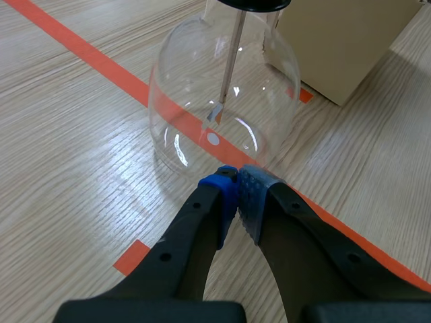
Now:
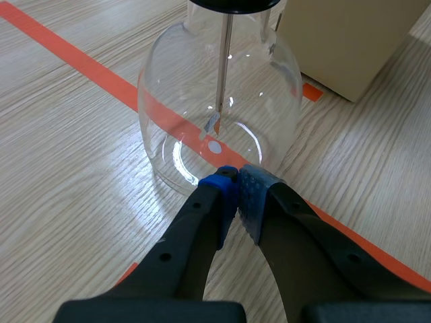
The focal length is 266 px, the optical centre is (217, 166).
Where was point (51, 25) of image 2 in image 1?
[53, 12]
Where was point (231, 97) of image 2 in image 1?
[236, 88]
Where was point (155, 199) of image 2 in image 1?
[157, 183]
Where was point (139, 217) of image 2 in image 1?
[141, 198]
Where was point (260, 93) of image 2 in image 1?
[264, 86]
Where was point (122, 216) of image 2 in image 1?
[124, 197]
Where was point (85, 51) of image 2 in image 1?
[87, 40]
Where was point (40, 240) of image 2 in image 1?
[44, 216]
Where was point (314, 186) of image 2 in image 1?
[303, 178]
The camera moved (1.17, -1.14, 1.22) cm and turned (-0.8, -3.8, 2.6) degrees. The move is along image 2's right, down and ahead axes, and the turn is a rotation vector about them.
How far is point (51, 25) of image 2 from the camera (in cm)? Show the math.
In image 1: (53, 12)
Lens distortion: small
With the camera's turn undone = (53, 12) rotated by (0.8, 3.8, -2.6) degrees = (69, 20)
Disparity in x = 69 − 51 = 18 px
Pixels from centre = 69 − 217 = -148 px
Depth = (focal length × move right − pixels from centre × move ahead) ÷ disparity = (266 × 1.17 − (-148) × 1.22) ÷ 18 = (311.22 − (-180.56)) ÷ 18 = 491.78 ÷ 18 = 27.3 cm
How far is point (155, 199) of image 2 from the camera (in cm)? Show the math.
In image 1: (157, 183)
Lens distortion: small
With the camera's turn undone = (157, 183) rotated by (0.8, 3.8, -2.6) degrees = (176, 181)
Disparity in x = 176 − 155 = 21 px
Pixels from centre = 176 − 217 = -41 px
Depth = (focal length × move right − pixels from centre × move ahead) ÷ disparity = (266 × 1.17 − (-41) × 1.22) ÷ 21 = (311.22 − (-50.02)) ÷ 21 = 361.24 ÷ 21 = 17.2 cm
